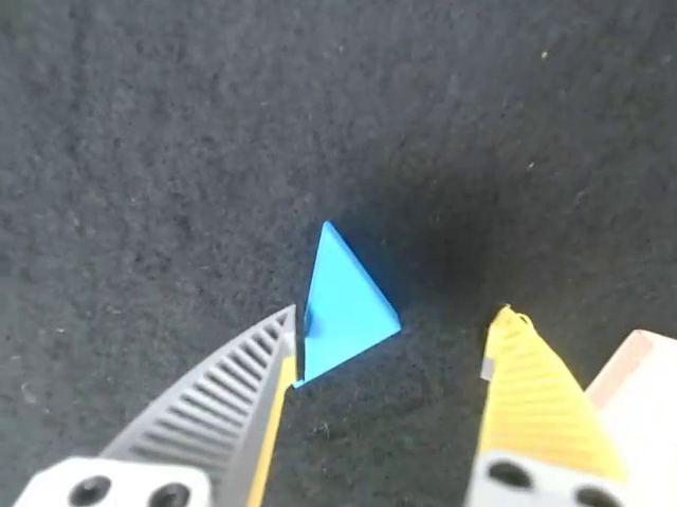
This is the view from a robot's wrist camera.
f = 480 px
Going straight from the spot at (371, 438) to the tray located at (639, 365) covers 7.5cm.
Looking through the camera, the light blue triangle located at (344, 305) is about 11.3cm away.
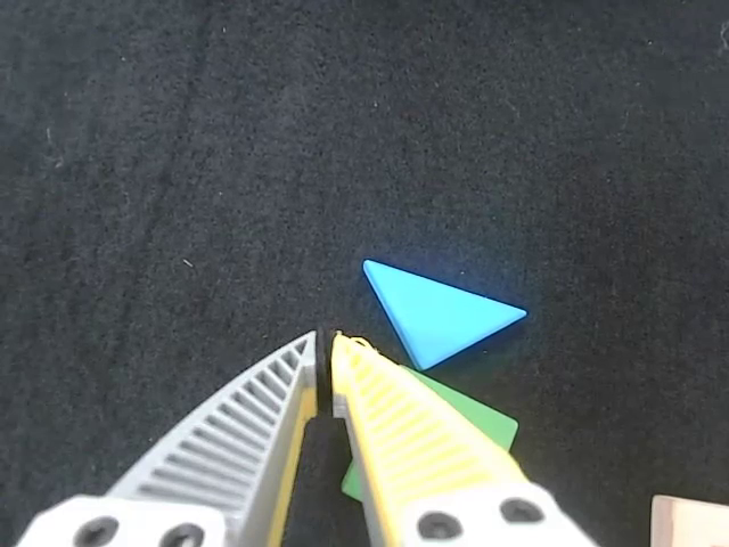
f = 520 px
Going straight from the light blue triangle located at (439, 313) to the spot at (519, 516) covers 7.1cm.
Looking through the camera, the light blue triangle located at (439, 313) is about 14.2cm away.
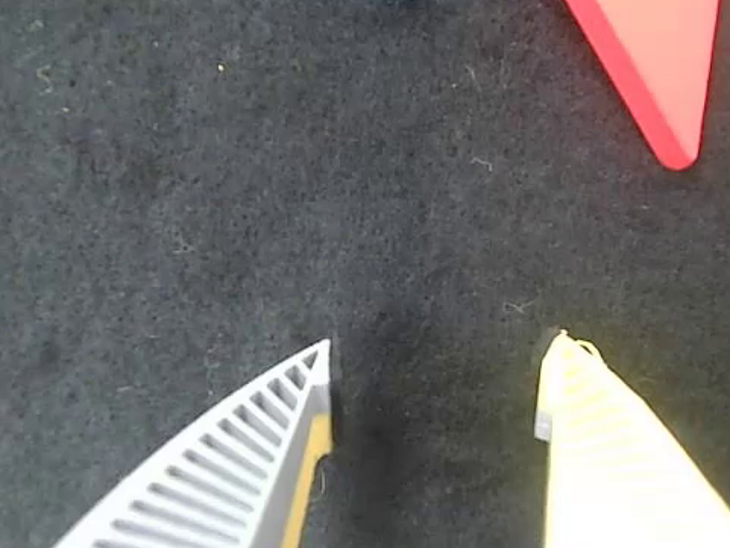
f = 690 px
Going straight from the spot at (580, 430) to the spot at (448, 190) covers 5.6cm.
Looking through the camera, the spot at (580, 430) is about 10.3cm away.
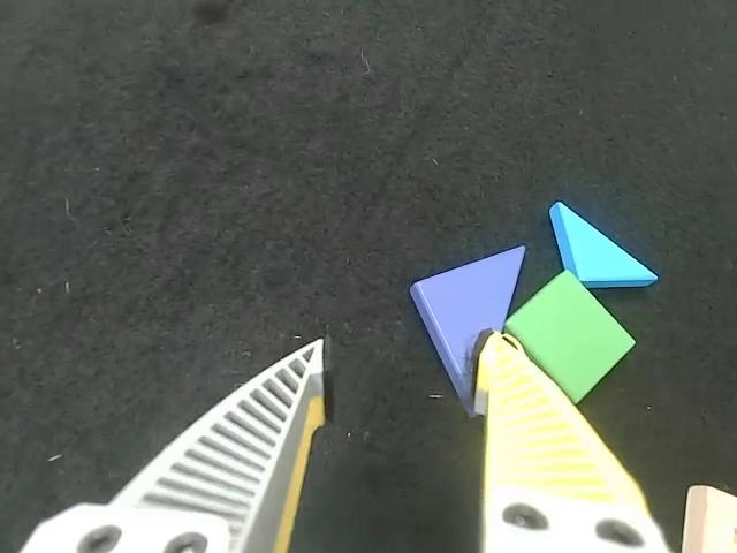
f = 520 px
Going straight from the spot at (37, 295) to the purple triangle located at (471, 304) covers 14.1cm.
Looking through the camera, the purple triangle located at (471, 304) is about 17.9cm away.
